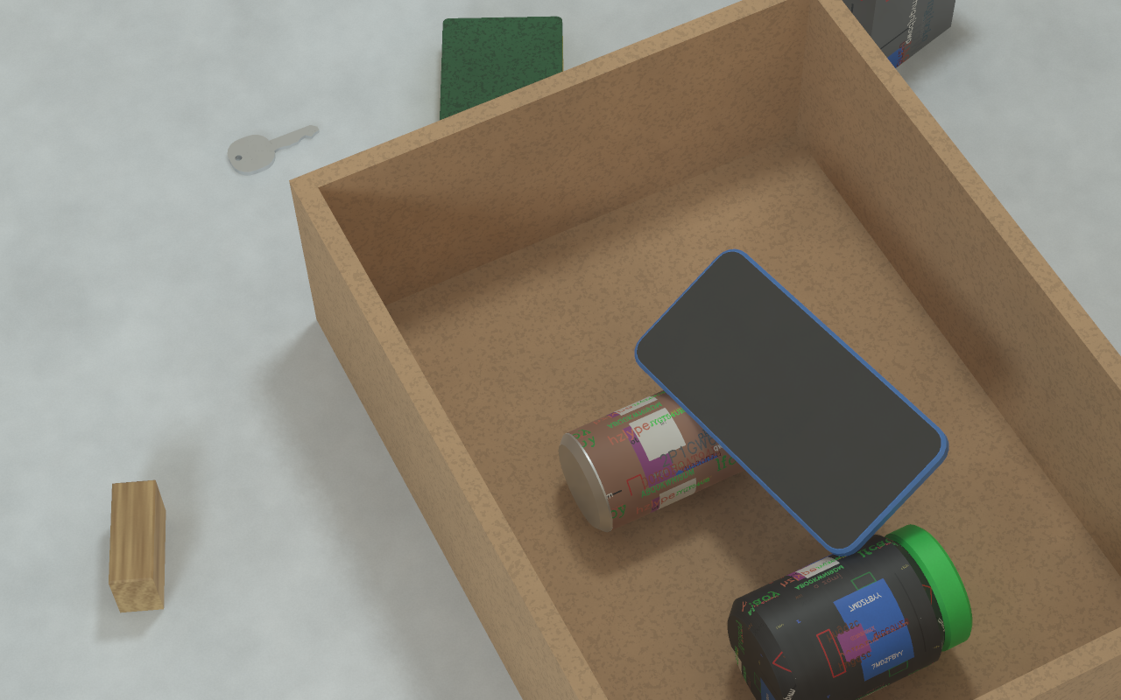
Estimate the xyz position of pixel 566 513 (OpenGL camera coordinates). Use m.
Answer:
(0.003, -0.082, -1.128)

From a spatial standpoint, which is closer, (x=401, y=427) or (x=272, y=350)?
(x=401, y=427)

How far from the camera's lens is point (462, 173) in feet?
3.75

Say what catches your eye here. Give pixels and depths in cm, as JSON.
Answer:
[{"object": "phone", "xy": [791, 402], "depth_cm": 107.2}, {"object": "block", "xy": [137, 546], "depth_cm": 108.9}]

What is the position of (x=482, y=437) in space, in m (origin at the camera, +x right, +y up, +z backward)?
(-0.040, -0.045, -1.154)

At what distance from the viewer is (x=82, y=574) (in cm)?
111.8

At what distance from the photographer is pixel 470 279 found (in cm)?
121.0

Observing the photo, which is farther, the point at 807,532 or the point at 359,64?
the point at 359,64

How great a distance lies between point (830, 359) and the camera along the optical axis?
107.1cm

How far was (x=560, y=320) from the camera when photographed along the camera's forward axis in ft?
3.92

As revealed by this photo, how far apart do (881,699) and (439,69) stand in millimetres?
459

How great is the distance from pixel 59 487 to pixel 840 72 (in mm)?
456

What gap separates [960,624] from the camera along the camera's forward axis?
1.04 meters

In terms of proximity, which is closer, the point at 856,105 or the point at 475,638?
the point at 475,638

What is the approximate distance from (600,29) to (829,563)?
0.41 meters

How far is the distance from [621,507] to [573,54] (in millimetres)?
329

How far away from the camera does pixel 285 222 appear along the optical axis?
48.74 inches

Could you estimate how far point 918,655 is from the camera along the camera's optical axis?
103.3 centimetres
